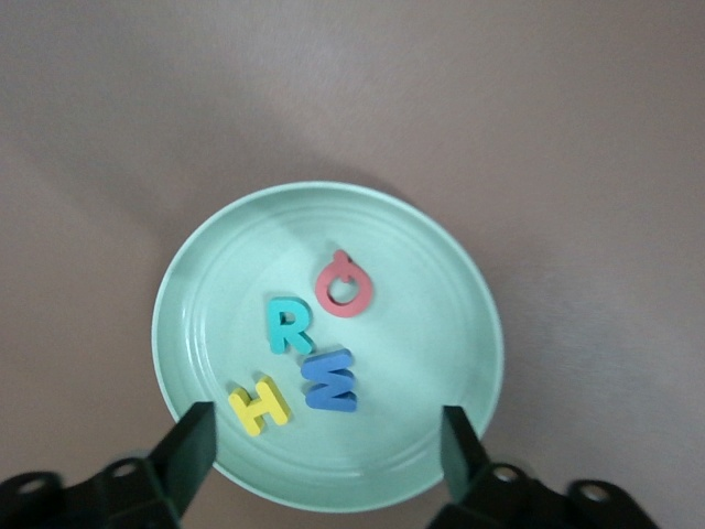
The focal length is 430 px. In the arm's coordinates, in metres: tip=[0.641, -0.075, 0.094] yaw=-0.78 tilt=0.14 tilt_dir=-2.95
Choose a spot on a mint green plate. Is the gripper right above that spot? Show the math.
Mint green plate: at (424, 344)
Spot straight below the gripper: (351, 339)
Offset right in the image ~ 0.043 m
Offset up in the image ~ -0.002 m
Image right, in the arm's axes = (cos(yaw), sin(yaw)) = (cos(-0.78), sin(-0.78)) = (0.711, -0.703)
Image up, in the arm's axes = (-sin(yaw), cos(yaw)) = (0.703, 0.711)
Move = offset right * image right + offset up * image up = 0.043 * (0.711, -0.703) + (-0.002) * (0.703, 0.711) = (0.029, -0.032) m
Goal = tip + move = (0.641, -0.075) + (0.029, -0.032) = (0.670, -0.107) m
Length of the move = sqrt(0.029**2 + (-0.032)**2) = 0.043 m
Lined up (within 0.02 m)? 0.043 >= 0.02, so no
